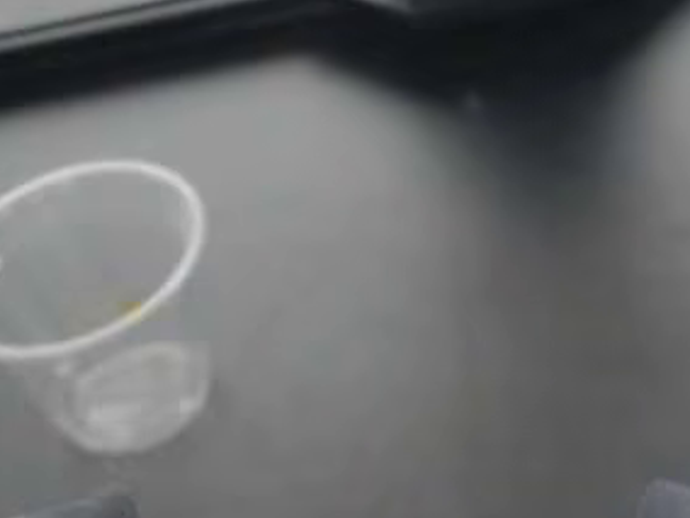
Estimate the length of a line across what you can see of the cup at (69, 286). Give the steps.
Physical size ≈ 9.1 cm
Endpoints: (66, 167), (74, 440)
Size in the image = √((74 − 66)² + (440 − 167)²) = 273 px
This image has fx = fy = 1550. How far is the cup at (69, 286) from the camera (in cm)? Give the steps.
Depth = focal length × physical size ÷ size in the image = 1550 × 9.1 ÷ 273 = 51.7 cm
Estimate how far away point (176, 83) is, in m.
0.651
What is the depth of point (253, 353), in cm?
54.2
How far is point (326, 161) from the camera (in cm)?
59.9
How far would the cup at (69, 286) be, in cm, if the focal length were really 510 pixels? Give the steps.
Depth = focal length × physical size ÷ size in the image = 510 × 9.1 ÷ 273 = 17.0 cm
